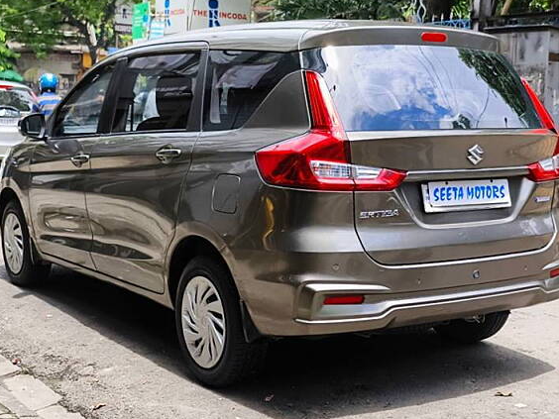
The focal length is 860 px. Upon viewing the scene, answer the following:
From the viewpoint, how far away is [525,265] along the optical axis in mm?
4342

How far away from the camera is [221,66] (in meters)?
4.66

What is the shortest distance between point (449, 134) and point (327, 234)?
80cm

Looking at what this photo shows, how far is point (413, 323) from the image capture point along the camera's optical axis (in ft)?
13.3

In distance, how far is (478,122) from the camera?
14.1 feet

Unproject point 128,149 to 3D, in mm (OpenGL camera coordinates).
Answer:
(-901, 360, -5132)

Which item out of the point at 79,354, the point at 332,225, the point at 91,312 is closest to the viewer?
the point at 332,225

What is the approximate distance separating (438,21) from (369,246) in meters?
11.6

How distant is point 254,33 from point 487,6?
29.8ft

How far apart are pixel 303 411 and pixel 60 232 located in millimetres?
2625

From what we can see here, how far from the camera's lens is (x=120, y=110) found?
214 inches

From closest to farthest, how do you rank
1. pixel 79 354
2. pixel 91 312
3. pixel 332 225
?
pixel 332 225, pixel 79 354, pixel 91 312

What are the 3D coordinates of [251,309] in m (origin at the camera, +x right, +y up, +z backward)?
(-0.13, -0.47, -4.07)

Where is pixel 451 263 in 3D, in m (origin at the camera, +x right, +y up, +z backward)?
(0.82, -0.26, -4.07)

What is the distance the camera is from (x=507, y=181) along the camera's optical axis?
433 centimetres

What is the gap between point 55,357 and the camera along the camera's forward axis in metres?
5.14

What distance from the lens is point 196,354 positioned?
4.55 m

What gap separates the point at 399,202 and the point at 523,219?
80 centimetres

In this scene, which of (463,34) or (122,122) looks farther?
(122,122)

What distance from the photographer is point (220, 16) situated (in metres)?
21.6

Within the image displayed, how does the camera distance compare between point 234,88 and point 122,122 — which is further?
point 122,122

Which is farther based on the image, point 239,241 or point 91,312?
point 91,312

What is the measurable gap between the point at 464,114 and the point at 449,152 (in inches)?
11.3
